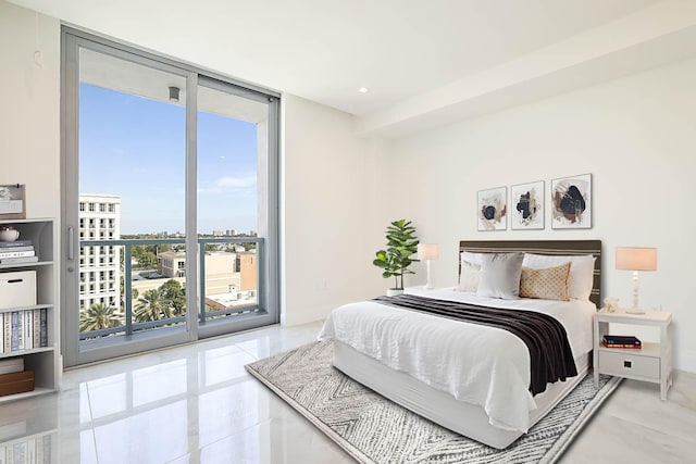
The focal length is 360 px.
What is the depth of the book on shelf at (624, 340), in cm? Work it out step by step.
Opposite edges: (601, 341), (641, 342)
Real span ≈ 30.6 cm
Span in the image = √((641 - 601)² + (342 - 341)²) = 40 px
Depth = focal length · real span / span in the image = 360 · 30.6 / 40 = 275.4 cm
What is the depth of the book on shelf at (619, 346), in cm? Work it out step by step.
Opposite edges: (601, 345), (642, 347)
Real span ≈ 31.0 cm
Span in the image = √((642 - 601)² + (347 - 345)²) = 41 px
Depth = focal length · real span / span in the image = 360 · 31.0 / 41 = 272.2 cm
